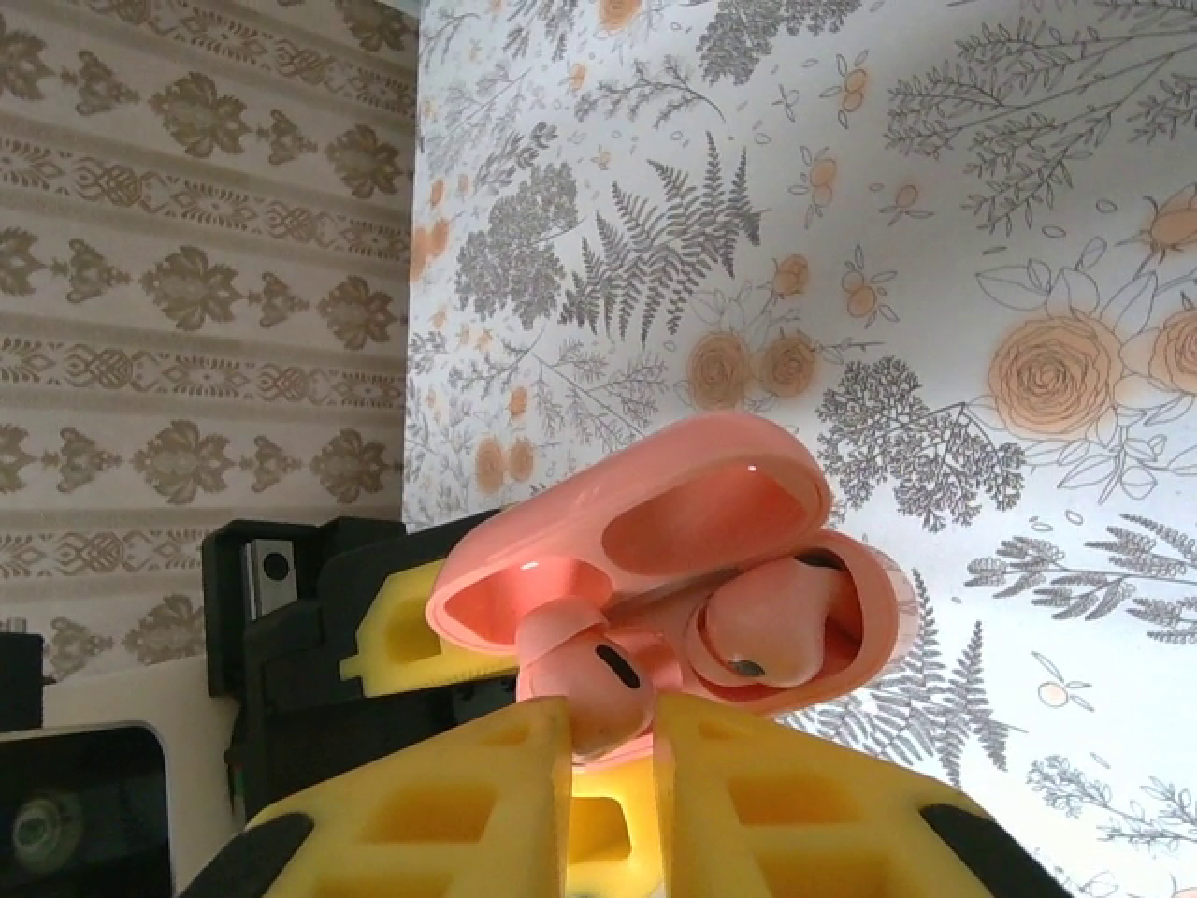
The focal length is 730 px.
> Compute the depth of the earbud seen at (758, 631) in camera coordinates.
8.8 centimetres
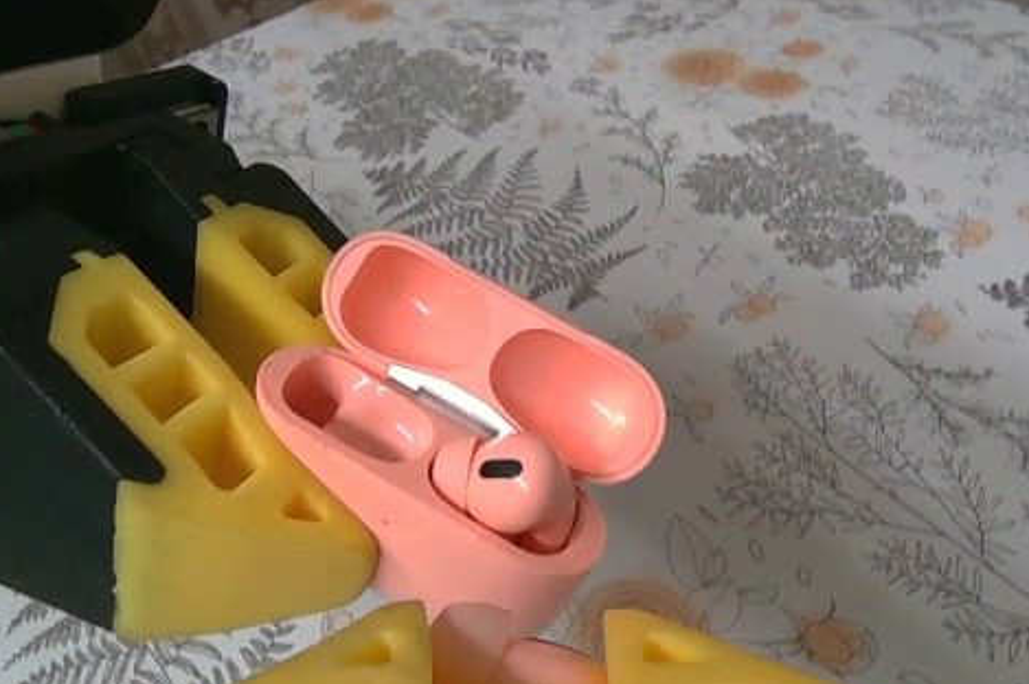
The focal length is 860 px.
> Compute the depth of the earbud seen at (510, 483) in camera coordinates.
12.1 centimetres
